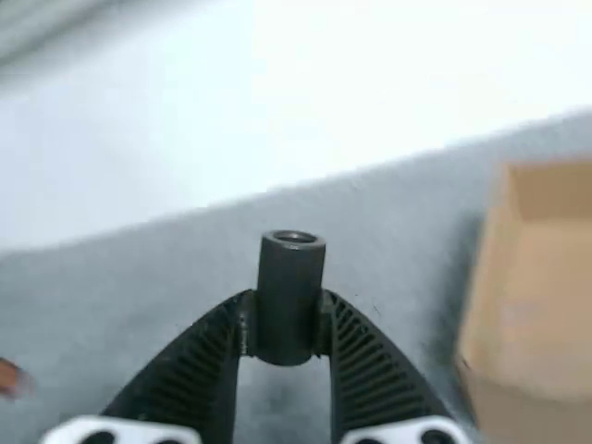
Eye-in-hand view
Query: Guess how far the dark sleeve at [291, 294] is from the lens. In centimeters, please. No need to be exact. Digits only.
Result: 11
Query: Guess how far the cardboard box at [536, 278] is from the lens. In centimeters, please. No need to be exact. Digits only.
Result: 24
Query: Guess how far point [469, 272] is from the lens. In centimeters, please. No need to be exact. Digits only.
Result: 27
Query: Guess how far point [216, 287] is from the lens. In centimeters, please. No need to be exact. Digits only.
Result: 36
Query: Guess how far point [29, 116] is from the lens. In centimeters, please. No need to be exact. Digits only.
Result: 50
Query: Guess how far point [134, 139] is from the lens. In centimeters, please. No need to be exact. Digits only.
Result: 49
